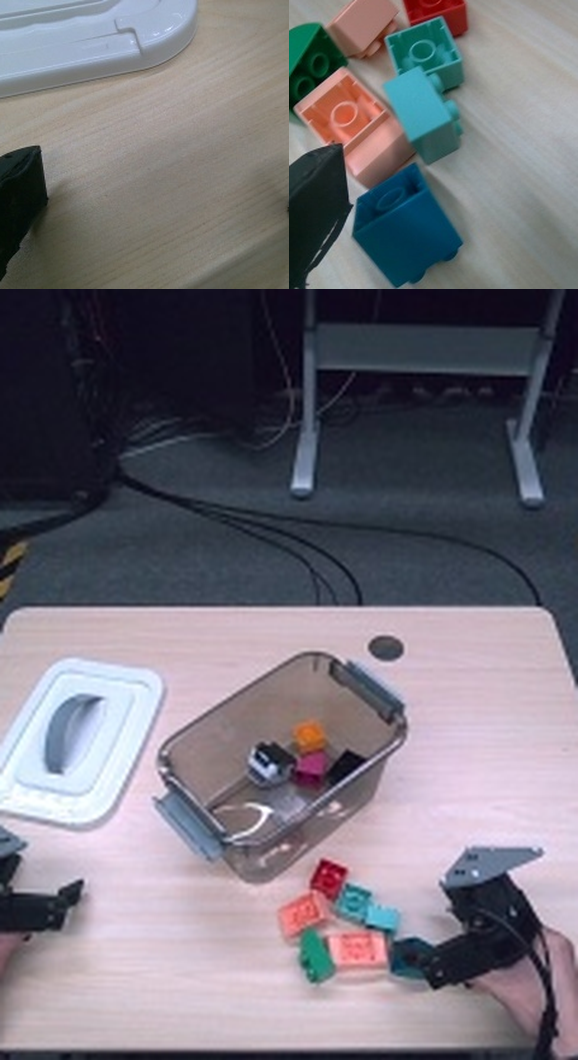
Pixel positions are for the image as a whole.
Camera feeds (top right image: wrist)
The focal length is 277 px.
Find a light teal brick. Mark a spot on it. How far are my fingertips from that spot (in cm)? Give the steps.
Where the fingertips would meet: at (466, 153), depth ~ 11.2 cm
Light teal brick: at (426, 114), depth ~ 11.1 cm
Forward = object depth - fingertip depth = 11.1 - 11.2 = -0.1 cm
Right of the fingertips ~ -1.6 cm
Down from the fingertips ~ -1.5 cm
Distance = sqrt(forward**2 + right**2 + down**2) = sqrt((-0.1)**2 + (-1.6)**2 + (-1.5)**2) = 2.2 cm
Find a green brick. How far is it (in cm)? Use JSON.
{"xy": [297, 71], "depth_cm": 14.3}
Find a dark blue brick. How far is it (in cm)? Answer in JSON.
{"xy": [405, 228], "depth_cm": 10.3}
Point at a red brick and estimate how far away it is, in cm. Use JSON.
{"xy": [432, 4], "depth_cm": 14.9}
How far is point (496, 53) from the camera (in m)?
0.16
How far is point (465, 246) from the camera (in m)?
0.12
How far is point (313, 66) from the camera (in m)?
0.15
